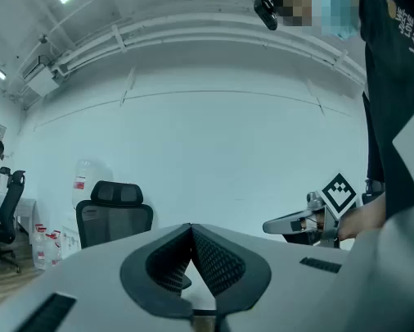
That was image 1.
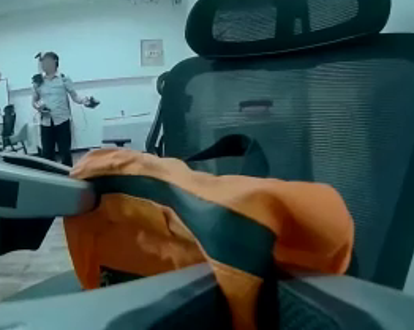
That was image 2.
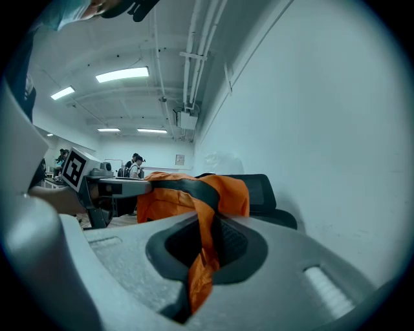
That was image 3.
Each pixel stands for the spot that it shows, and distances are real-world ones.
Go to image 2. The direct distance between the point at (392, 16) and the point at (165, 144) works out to 54 cm.
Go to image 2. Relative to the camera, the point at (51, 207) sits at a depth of 17 cm.
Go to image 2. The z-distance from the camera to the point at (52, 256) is 159 cm.
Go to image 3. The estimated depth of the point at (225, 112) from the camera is 118 cm.
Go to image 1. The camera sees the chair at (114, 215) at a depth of 68 cm.
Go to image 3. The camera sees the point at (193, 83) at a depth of 151 cm.
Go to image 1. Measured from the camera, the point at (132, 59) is 138 cm away.
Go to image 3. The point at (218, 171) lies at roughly 77 cm from the camera.
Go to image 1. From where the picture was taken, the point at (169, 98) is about 119 cm away.
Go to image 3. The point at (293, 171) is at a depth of 35 cm.
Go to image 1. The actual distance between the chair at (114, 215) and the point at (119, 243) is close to 90 cm.
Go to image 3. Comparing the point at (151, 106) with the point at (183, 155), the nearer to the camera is the point at (151, 106).
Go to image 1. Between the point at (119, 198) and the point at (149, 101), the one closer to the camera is the point at (119, 198).
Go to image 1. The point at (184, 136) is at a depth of 108 cm.
